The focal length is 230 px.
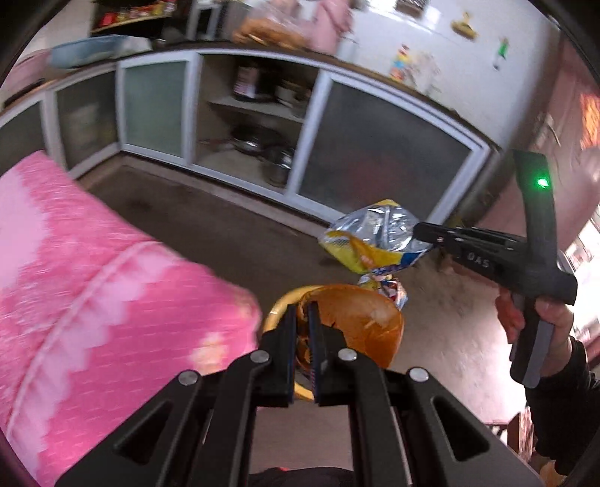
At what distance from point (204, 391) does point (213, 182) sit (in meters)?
1.119

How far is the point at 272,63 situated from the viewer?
83.4cm

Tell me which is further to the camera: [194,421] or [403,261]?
[403,261]

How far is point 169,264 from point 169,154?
1.085 m

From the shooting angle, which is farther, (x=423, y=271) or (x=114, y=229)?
(x=423, y=271)

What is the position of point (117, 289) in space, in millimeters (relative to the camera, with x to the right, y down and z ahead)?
(-153, 29, 148)

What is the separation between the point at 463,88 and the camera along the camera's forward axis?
74.6 centimetres

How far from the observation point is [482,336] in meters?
0.907

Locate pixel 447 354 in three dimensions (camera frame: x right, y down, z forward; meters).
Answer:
(0.656, 0.443, 0.802)

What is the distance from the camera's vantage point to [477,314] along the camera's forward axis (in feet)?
3.313

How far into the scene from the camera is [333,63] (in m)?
0.532

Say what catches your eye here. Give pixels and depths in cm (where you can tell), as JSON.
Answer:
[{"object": "tablecloth", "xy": [94, 293]}, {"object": "orange peel", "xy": [360, 323], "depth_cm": 11.6}]

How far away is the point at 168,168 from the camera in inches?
41.23

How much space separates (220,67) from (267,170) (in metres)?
0.570

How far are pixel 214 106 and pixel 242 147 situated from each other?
29.3 centimetres

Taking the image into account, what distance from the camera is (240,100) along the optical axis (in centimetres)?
92.7

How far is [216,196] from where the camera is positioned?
109.3 centimetres

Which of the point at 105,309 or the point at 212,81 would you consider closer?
the point at 105,309
